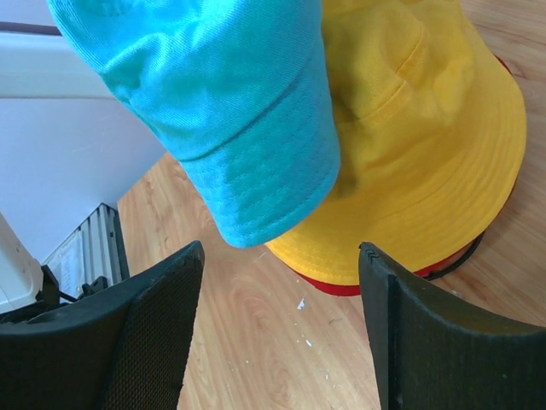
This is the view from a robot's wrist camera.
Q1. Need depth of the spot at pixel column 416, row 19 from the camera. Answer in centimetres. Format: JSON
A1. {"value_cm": 17.9}

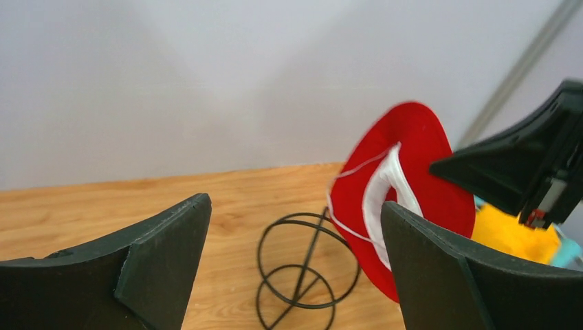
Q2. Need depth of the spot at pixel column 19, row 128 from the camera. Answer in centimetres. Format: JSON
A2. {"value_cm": 51.3}

